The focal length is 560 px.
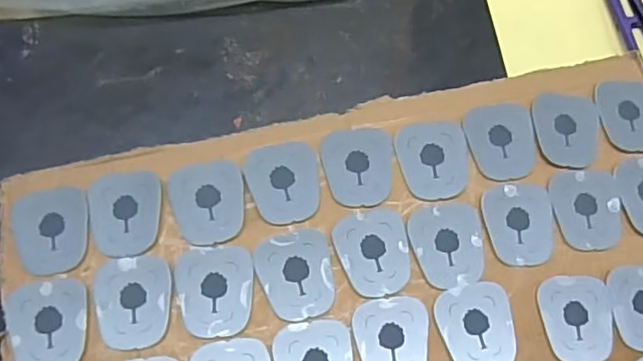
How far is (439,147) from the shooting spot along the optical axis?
272 mm

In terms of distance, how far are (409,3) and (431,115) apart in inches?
2.66

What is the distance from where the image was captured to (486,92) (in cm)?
28.4

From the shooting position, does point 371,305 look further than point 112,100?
No

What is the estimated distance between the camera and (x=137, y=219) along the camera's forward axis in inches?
10.00

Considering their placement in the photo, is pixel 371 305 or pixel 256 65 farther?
pixel 256 65

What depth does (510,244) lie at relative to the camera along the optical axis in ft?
0.86

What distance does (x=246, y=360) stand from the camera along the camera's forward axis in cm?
23.9

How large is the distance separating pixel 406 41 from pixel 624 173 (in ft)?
0.42

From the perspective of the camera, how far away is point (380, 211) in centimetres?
26.5

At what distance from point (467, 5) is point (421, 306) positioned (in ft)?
0.54

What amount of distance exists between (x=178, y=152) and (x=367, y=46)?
0.367ft

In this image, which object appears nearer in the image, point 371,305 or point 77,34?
point 371,305

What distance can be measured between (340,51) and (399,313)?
13.5 centimetres

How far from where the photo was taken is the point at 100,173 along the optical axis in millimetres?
260

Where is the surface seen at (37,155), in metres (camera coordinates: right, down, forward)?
(-0.134, -0.012, 0.265)

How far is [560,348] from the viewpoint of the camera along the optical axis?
25.1cm

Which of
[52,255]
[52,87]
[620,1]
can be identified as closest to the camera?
[52,255]

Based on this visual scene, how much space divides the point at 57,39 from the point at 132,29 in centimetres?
3.8

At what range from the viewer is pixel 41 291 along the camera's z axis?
241mm

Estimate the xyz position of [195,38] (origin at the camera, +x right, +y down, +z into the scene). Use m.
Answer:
(-0.065, -0.073, 0.290)

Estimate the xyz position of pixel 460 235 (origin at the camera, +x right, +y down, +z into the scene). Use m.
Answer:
(0.065, 0.026, 0.262)

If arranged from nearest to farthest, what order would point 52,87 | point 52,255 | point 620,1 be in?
point 52,255 < point 52,87 < point 620,1
